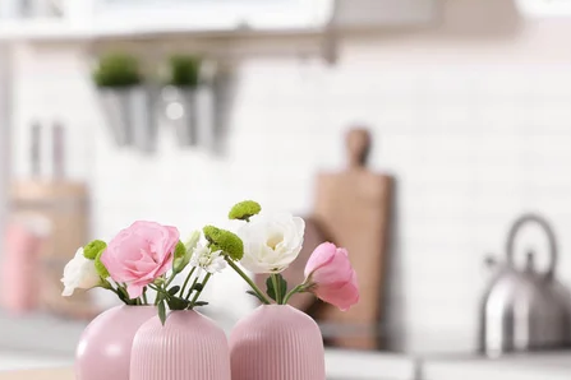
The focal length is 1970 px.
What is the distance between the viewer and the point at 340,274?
7.89 feet

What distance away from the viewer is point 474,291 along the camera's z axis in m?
5.22

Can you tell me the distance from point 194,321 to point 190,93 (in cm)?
334

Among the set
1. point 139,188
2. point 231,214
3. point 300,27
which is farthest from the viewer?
point 139,188

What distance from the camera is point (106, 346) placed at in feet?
8.04

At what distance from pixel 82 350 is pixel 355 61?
10.0 ft

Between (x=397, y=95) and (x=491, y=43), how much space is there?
12.3 inches

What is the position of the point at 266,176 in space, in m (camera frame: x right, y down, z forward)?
(-0.05, -0.04, 5.64)

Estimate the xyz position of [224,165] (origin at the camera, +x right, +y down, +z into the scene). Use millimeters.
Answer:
(-178, -72, 5734)

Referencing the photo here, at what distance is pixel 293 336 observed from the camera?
2.38m

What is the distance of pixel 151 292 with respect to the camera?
17.7ft

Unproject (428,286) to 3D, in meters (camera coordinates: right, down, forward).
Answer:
(0.39, 0.26, 5.31)

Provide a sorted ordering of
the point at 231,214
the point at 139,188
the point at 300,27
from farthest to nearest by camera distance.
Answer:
the point at 139,188 → the point at 300,27 → the point at 231,214

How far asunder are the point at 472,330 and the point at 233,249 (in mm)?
2958

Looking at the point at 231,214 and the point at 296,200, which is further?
the point at 296,200

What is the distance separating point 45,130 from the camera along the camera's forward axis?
5955 millimetres

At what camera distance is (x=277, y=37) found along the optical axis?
5591 mm

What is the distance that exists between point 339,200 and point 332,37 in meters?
0.47

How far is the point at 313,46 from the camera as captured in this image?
5.51m

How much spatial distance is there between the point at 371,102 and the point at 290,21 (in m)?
0.47

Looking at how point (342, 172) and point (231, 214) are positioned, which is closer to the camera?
point (231, 214)

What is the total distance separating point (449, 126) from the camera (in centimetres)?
526
